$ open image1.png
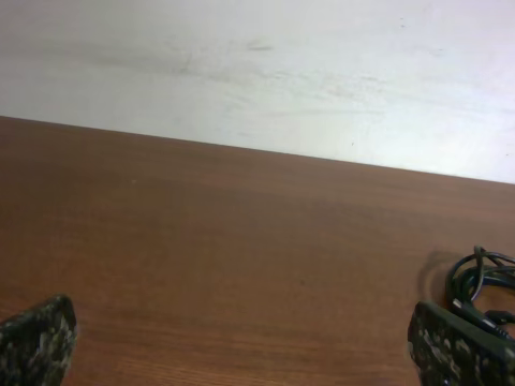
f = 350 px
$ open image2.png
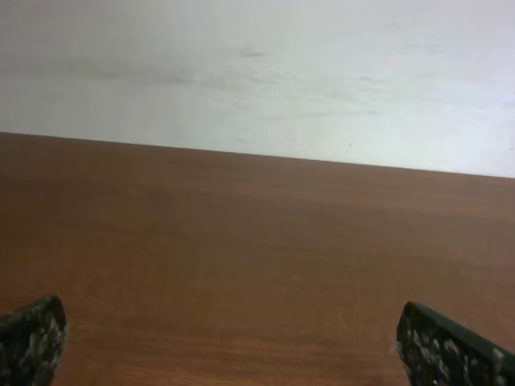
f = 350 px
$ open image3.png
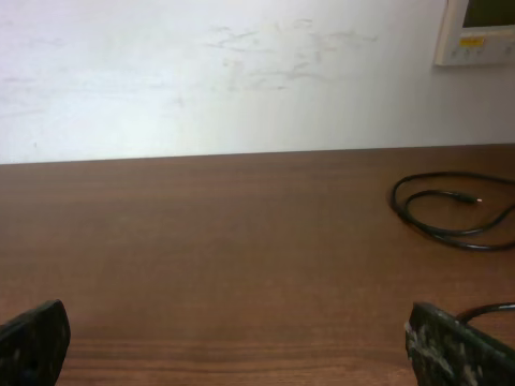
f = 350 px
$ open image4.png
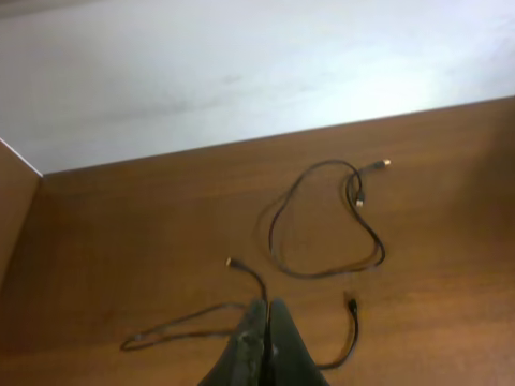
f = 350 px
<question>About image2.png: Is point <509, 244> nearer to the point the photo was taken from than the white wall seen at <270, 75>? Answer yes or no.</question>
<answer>yes</answer>
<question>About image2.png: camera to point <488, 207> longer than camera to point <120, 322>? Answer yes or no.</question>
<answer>yes</answer>
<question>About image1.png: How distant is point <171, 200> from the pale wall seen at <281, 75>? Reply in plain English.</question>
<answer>It comes to 276 millimetres.</answer>
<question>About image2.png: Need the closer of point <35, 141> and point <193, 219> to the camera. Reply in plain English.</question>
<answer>Point <193, 219> is nearer.</answer>
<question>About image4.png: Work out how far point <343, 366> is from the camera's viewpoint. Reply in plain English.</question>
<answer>Roughly 520 millimetres.</answer>
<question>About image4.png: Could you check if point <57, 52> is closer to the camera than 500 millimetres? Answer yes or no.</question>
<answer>no</answer>
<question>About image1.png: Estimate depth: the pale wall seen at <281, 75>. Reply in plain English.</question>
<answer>It's roughly 570 millimetres from the lens.</answer>
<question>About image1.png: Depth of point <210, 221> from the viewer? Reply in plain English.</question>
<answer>Roughly 428 millimetres.</answer>
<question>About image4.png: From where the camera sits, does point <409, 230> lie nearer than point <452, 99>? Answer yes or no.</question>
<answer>yes</answer>
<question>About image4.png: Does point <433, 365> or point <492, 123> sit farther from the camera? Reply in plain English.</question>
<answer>The more distant is point <492, 123>.</answer>
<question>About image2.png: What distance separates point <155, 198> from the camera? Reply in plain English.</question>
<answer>I'd say 479 millimetres.</answer>
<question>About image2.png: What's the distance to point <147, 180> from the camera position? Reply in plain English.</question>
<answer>The camera is 523 millimetres from point <147, 180>.</answer>
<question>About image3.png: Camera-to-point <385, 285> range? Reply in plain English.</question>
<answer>343 millimetres from the camera.</answer>
